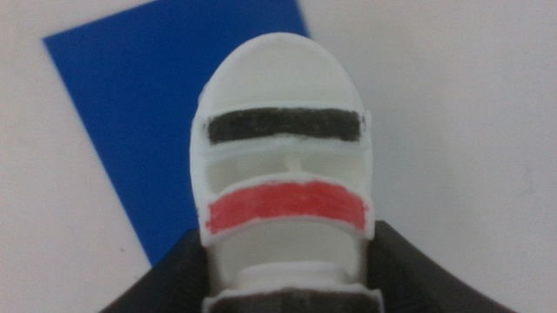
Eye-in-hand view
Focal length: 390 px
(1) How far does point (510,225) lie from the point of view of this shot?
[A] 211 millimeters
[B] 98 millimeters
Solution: [A]
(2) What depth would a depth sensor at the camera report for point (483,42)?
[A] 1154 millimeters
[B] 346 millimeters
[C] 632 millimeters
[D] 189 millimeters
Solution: [D]
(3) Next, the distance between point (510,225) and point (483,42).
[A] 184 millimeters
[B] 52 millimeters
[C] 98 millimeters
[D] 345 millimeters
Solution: [C]
